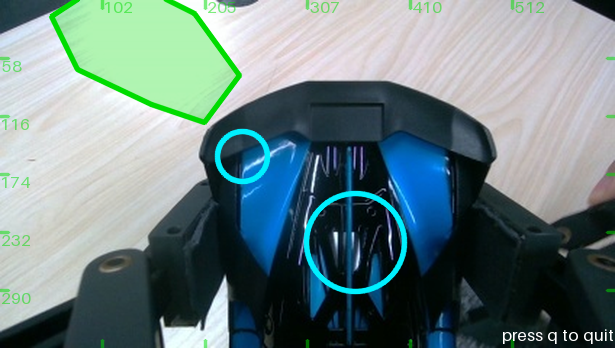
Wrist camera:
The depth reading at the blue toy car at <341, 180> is 2.9 in.
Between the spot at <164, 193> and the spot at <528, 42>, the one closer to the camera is the spot at <164, 193>.
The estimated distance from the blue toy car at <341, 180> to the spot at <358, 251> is 0.7 in.
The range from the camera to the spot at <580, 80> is 11.1 in.
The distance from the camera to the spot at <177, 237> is 2.6 in.
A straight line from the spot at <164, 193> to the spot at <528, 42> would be 13.8 in long.
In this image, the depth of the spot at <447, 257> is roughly 3.0 in.
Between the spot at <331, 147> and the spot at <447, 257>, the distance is 1.5 in.
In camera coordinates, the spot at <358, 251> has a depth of 3.0 in.
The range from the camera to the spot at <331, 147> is 2.9 in.
